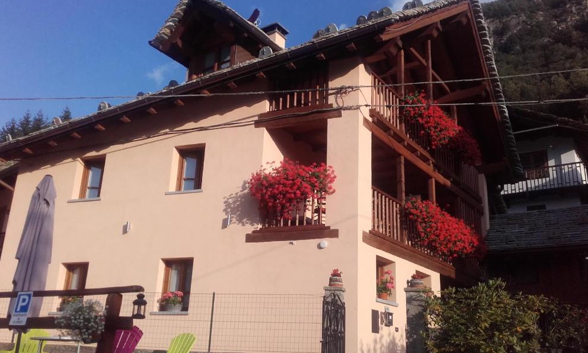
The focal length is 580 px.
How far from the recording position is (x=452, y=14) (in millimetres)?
13287

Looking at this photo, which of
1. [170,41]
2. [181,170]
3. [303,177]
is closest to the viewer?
[303,177]

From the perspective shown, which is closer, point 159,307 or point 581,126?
point 159,307

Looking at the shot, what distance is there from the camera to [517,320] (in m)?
8.11

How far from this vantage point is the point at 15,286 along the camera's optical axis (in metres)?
10.7

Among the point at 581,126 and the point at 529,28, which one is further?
the point at 529,28

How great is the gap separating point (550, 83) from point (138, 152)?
34.7 m

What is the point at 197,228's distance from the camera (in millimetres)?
12058

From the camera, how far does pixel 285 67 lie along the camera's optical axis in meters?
11.8

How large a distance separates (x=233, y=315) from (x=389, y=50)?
6.03 m

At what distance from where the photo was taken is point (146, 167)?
43.7 ft

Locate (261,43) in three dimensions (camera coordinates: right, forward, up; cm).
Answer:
(-85, 1507, 348)

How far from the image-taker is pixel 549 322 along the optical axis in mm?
13132

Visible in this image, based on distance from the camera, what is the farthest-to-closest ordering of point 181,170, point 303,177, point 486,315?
point 181,170, point 303,177, point 486,315

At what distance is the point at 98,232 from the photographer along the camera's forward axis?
13186 mm

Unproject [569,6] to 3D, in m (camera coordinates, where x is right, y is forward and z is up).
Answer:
(27.69, 57.85, 17.11)

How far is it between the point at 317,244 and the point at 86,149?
6.98 m

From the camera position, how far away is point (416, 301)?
9.67 metres

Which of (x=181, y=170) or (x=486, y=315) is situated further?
(x=181, y=170)

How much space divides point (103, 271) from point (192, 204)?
2.57 metres

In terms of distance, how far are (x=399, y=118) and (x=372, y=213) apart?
2814 mm

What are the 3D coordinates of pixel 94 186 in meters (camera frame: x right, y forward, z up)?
(-4.90, 14.15, -0.25)

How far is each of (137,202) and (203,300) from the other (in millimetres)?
3049
